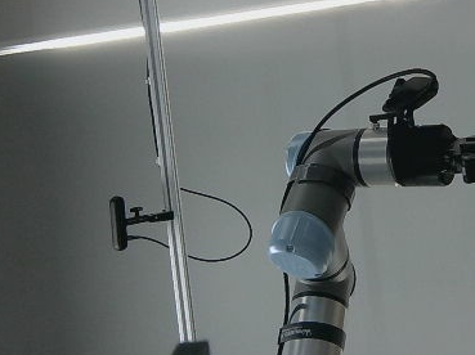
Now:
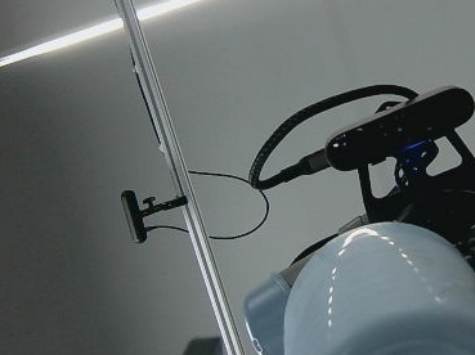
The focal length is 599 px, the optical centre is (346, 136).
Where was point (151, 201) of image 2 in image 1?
[137, 211]
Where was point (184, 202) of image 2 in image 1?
[170, 217]
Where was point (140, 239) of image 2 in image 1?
[121, 247]
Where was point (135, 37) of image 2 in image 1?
[154, 50]
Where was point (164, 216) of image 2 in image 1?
[147, 228]
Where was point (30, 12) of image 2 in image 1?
[52, 7]
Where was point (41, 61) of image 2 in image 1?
[54, 55]
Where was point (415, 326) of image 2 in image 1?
moved
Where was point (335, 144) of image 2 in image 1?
moved
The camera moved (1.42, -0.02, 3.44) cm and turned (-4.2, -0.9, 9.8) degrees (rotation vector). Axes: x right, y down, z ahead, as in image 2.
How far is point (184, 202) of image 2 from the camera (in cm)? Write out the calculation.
Same point in image 1: (170, 217)
Lens distortion: small
Corrected for the turn = (170, 217) rotated by (4.2, 0.9, -9.8) degrees = (194, 200)
Shift in x = 194 − 184 = 10 px
Pixels from centre = 194 − 346 = -152 px
Depth = (focal length × move right − pixels from centre × move ahead) ÷ shift = (599 × 1.42 − (-152) × 3.44) ÷ 10 = (850.58 − (-522.88)) ÷ 10 = 1373.46 ÷ 10 = 137.3 cm
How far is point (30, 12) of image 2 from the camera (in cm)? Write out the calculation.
Same point in image 1: (52, 7)
Lens distortion: small
Corrected for the turn = (52, 7) rotated by (4.2, 0.9, -9.8) degrees = (38, 14)
Shift in x = 38 − 30 = 8 px, too small to triangulate
Depth by eye ≈ 263.2 cm
